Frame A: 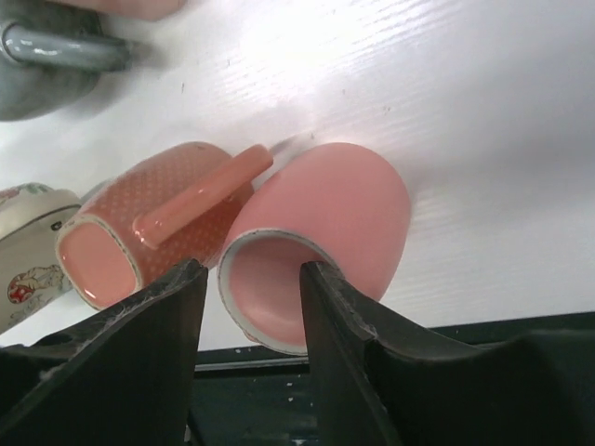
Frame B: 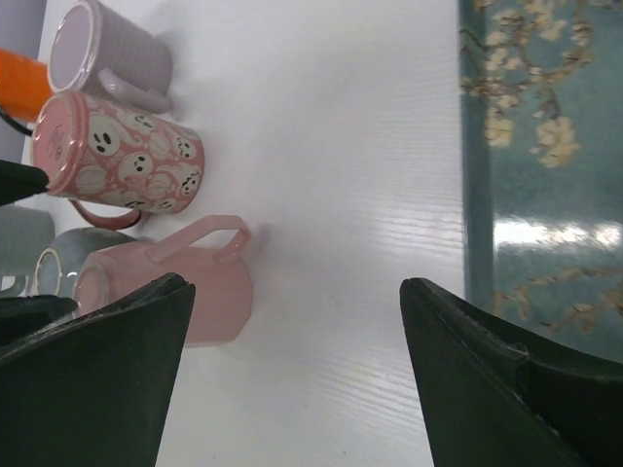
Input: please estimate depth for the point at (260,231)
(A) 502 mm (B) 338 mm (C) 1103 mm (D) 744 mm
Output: (B) 338 mm
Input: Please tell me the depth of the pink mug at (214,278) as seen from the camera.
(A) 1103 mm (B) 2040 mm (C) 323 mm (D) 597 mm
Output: (C) 323 mm
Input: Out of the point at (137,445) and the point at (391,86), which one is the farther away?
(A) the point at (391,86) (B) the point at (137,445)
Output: (A) the point at (391,86)
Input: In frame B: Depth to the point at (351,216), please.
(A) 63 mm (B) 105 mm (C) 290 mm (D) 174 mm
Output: (C) 290 mm
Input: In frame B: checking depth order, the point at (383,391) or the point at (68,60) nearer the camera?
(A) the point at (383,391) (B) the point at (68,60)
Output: (A) the point at (383,391)
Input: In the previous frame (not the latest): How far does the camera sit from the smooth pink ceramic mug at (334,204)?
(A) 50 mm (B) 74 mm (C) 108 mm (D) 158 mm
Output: (D) 158 mm
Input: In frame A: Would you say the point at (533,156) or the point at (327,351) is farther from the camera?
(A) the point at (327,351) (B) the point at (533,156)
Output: (B) the point at (533,156)
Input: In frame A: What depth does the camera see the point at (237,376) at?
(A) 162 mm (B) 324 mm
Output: (B) 324 mm
